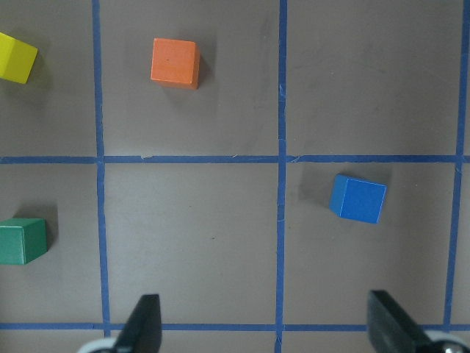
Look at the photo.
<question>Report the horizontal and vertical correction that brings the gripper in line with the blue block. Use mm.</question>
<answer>135 mm to the right and 1 mm up to line up with the blue block.</answer>
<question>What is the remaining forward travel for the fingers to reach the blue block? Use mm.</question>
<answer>257 mm along the approach axis.</answer>
